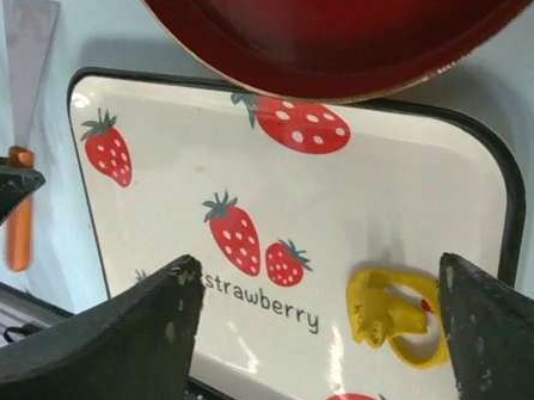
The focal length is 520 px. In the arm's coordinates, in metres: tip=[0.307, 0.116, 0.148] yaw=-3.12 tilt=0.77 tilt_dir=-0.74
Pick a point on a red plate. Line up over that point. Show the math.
Red plate: at (329, 13)
Where the gripper would land: (471, 159)
Error right in the picture ≈ -0.084 m
Error up in the picture ≈ 0.064 m
Picture right, in the arm's axes = (cos(yaw), sin(yaw)) = (cos(-3.12), sin(-3.12)) = (-1.000, -0.022)
Picture up, in the arm's axes = (-sin(yaw), cos(yaw)) = (0.022, -1.000)
Move = error right × picture right + error up × picture up = -0.084 × (-1.000, -0.022) + 0.064 × (0.022, -1.000) = (0.085, -0.062) m
New position = tip + move = (0.307, 0.116) + (0.085, -0.062) = (0.392, 0.054) m
Distance to move = √(0.085² + (-0.062)²) = 0.105 m
Lined up before moving (within 0.02 m)? 0.105 ≥ 0.02, so no
